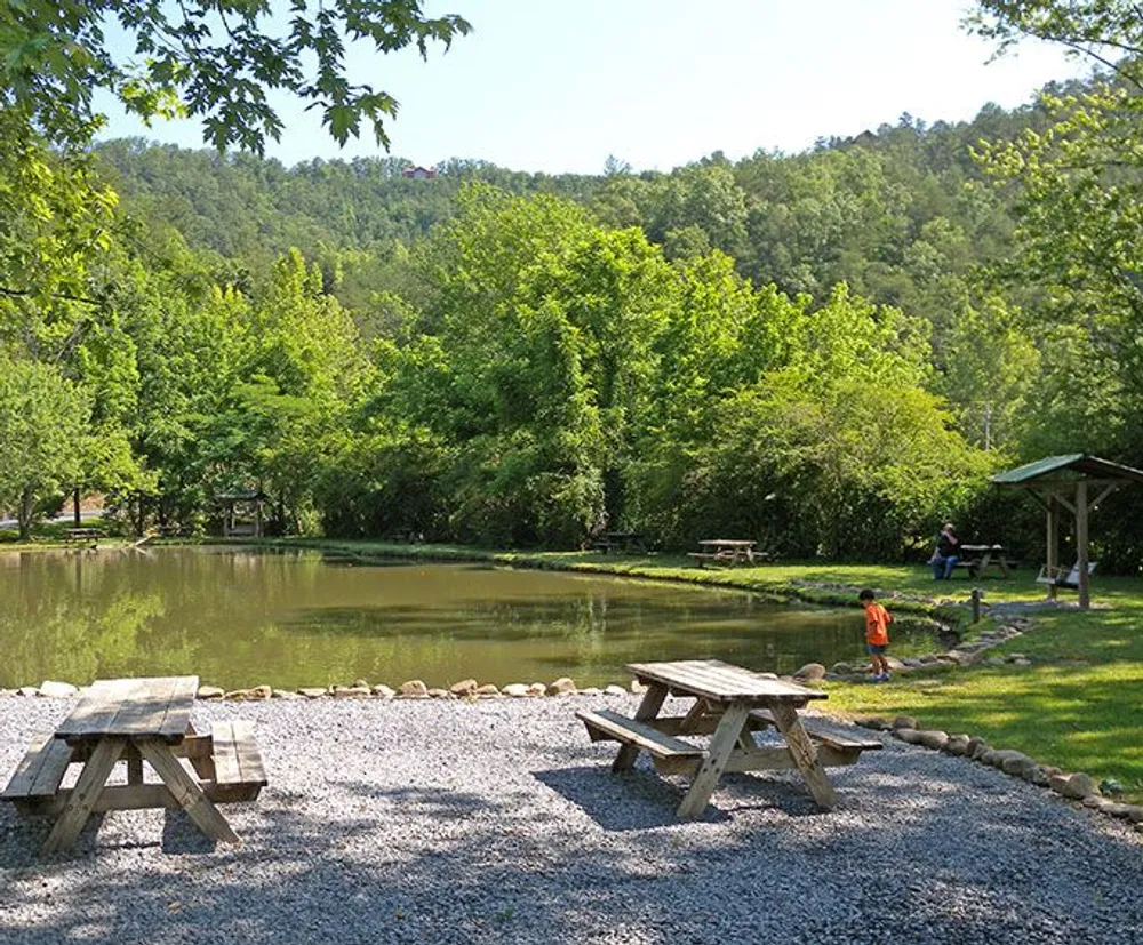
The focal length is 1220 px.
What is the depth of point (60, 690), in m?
11.539
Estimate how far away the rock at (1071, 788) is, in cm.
693.8
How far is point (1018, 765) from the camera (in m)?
7.500
